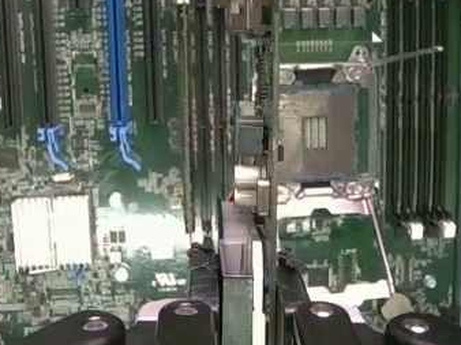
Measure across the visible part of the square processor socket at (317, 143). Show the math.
Actual size ≈ 5.7 cm
Opposite edges: (317, 181), (319, 87)
Size in pixels = √((319 - 317)² + (181 - 87)²) = 94 px
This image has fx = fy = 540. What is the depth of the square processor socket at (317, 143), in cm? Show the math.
Distance from the camera = focal length · actual size / size in pixels = 540 · 5.7 / 94 = 32.7 cm
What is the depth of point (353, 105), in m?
0.324
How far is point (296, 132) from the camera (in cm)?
32.3
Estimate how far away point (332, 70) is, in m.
0.320
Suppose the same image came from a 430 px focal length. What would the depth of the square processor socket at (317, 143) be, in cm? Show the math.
Distance from the camera = focal length · actual size / size in pixels = 430 · 5.7 / 94 = 26.1 cm
